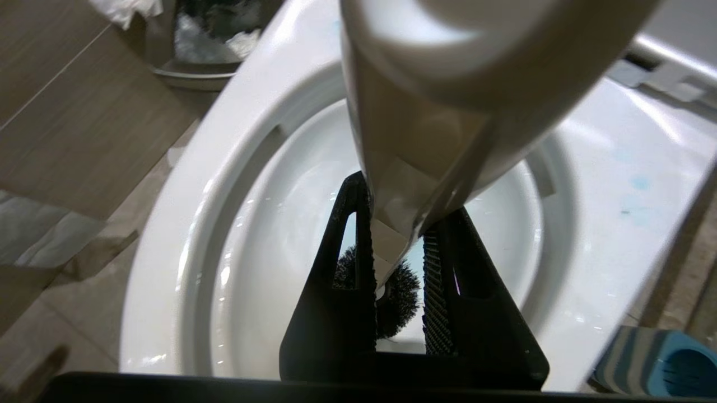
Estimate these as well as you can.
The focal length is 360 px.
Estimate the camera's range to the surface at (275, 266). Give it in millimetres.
382

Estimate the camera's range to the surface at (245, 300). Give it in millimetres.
345

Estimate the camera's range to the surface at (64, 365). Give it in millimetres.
651

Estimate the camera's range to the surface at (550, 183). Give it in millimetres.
335

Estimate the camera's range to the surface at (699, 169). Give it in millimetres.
294

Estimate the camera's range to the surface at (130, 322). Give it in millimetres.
267

